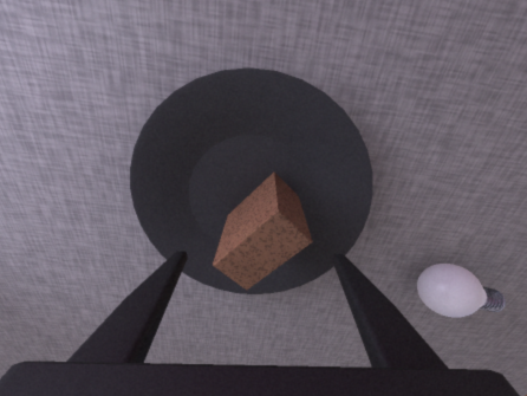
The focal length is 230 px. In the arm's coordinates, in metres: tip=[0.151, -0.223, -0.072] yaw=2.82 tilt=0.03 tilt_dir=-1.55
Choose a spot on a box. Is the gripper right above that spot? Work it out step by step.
Box: pixel (262, 233)
Going straight down, the gripper lands at: (260, 234)
Error right in the image ~ 0.001 m
Error up in the image ~ 0.001 m
Image right, in the arm's axes = (cos(yaw), sin(yaw)) = (cos(2.82), sin(2.82)) = (-0.949, 0.316)
Image up, in the arm's axes = (-sin(yaw), cos(yaw)) = (-0.316, -0.949)
Move = error right * image right + error up * image up = 0.001 * (-0.949, 0.316) + 0.001 * (-0.316, -0.949) = (-0.001, -0.001) m
Target = tip + move = (0.151, -0.223) + (-0.001, -0.001) = (0.150, -0.224) m
Distance to move = sqrt((-0.001)**2 + (-0.001)**2) = 0.001 m
Lined up (within 0.02 m)? 0.001 < 0.02, so yes
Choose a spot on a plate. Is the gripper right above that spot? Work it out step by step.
Plate: pixel (235, 155)
Going straight down, the gripper lands at: (260, 234)
Error right in the image ~ -0.026 m
Error up in the image ~ 0.034 m
Image right, in the arm's axes = (cos(yaw), sin(yaw)) = (cos(2.82), sin(2.82)) = (-0.949, 0.316)
Image up, in the arm's axes = (-sin(yaw), cos(yaw)) = (-0.316, -0.949)
Move = error right * image right + error up * image up = -0.026 * (-0.949, 0.316) + 0.034 * (-0.316, -0.949) = (0.014, -0.040) m
Target = tip + move = (0.151, -0.223) + (0.014, -0.040) = (0.165, -0.263) m
Distance to move = sqrt(0.014**2 + (-0.040)**2) = 0.042 m
Lined up (within 0.02 m)? 0.042 >= 0.02, so no
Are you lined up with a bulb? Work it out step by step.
Bulb: pixel (456, 291)
Going straight down, the gripper lands at: (260, 234)
Error right in the image ~ 0.195 m
Error up in the image ~ -0.085 m
Image right, in the arm's axes = (cos(yaw), sin(yaw)) = (cos(2.82), sin(2.82)) = (-0.949, 0.316)
Image up, in the arm's axes = (-sin(yaw), cos(yaw)) = (-0.316, -0.949)
Move = error right * image right + error up * image up = 0.195 * (-0.949, 0.316) + (-0.085) * (-0.316, -0.949) = (-0.158, 0.142) m
Target = tip + move = (0.151, -0.223) + (-0.158, 0.142) = (-0.007, -0.081) m
Distance to move = sqrt((-0.158)**2 + 0.142**2) = 0.212 m
Lined up (within 0.02 m)? 0.212 >= 0.02, so no
